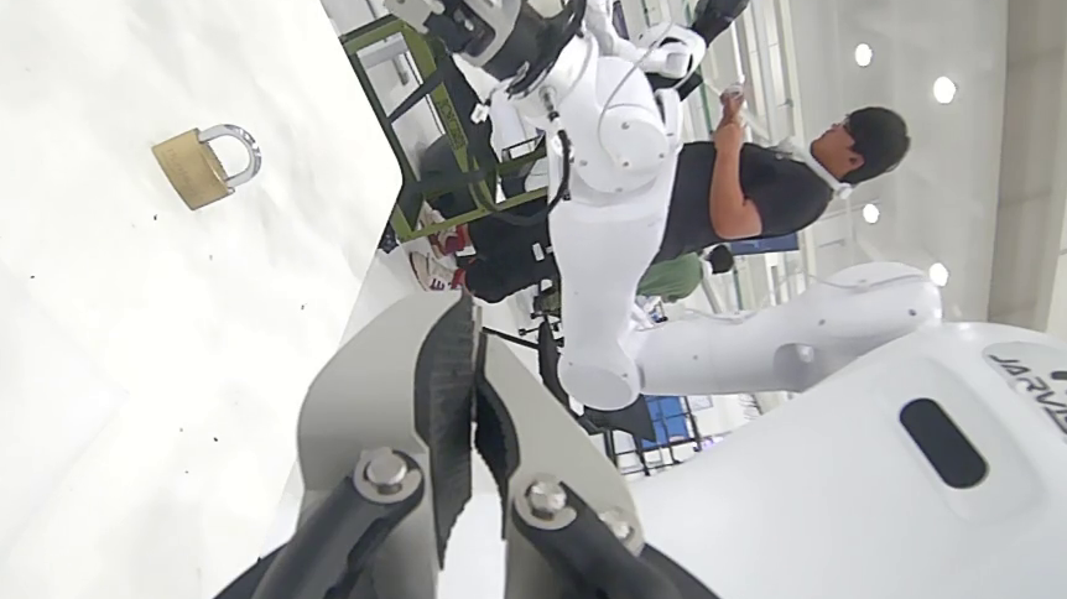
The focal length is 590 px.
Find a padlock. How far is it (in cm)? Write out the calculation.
Pixel: (186, 159)
Endpoints: (197, 131), (226, 197)
Apparent size = √((226 − 197)² + (197 − 131)²) = 72 px
Actual size ≈ 4.2 cm
Depth = focal length × actual size / apparent size = 590 × 4.2 / 72 = 34.4 cm
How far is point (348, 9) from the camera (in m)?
2.613
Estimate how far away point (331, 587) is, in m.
0.075
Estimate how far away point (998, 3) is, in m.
3.375
